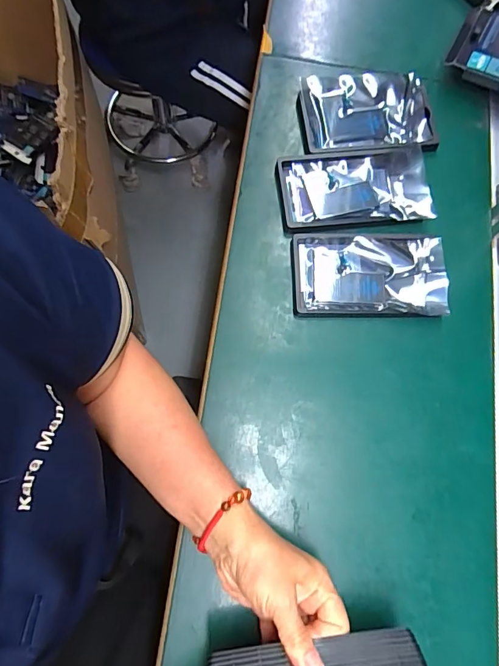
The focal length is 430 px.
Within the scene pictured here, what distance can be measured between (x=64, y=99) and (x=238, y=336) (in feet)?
1.376

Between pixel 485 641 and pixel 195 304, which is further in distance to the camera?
pixel 195 304

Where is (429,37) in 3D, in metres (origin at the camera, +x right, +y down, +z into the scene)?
(0.234, -0.384, 0.564)

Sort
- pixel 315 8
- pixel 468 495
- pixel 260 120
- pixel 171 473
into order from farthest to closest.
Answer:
pixel 315 8, pixel 260 120, pixel 468 495, pixel 171 473

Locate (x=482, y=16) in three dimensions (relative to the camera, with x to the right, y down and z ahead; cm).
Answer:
(29.0, -39.3, 53.9)

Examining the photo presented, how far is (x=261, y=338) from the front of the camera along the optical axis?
46.0 cm

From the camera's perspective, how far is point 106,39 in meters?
0.876

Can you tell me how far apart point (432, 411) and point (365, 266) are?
0.550 ft

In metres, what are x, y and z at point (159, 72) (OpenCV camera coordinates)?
(-0.181, -0.522, 0.869)

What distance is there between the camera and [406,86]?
0.538 meters

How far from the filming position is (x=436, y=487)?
0.419m

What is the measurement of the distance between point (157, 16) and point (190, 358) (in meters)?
0.690

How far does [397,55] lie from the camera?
55.8 cm

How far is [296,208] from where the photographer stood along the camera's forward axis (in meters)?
0.499

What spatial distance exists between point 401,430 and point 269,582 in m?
0.199

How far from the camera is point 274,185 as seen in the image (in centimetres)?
50.6

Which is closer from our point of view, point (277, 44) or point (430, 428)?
point (430, 428)

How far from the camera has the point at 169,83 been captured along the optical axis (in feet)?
2.912

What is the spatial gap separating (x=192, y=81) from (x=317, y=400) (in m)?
0.733

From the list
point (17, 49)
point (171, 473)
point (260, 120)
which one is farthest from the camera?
point (17, 49)

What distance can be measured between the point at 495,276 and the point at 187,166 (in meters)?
0.993

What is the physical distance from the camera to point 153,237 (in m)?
1.219

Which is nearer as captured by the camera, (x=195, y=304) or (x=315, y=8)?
(x=315, y=8)
